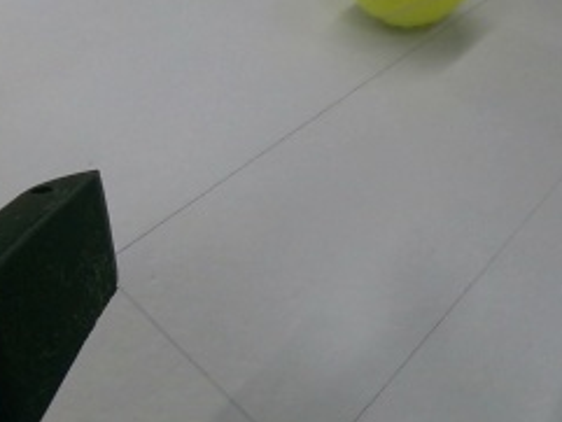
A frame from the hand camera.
- farther object (point (x=26, y=138) | point (x=388, y=40)): point (x=388, y=40)
- point (x=376, y=385) depth value: 13.3 cm
- point (x=201, y=150) depth (from camera): 19.9 cm
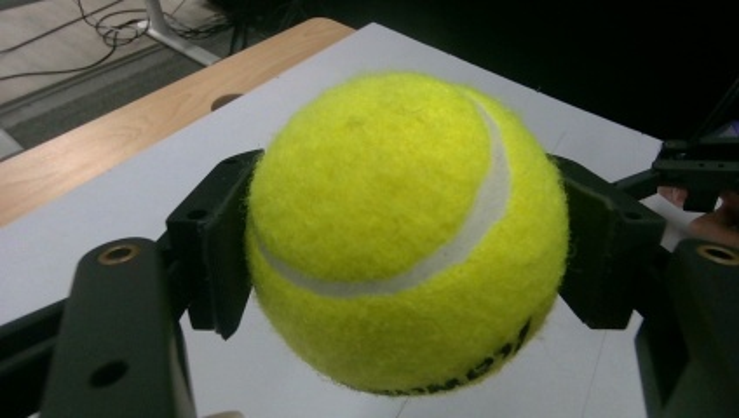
- farther object (point (x=501, y=39) | point (x=194, y=60)): point (x=194, y=60)
- point (x=230, y=37) depth value: 184.7 cm
- point (x=293, y=396) depth (from camera): 22.0 cm
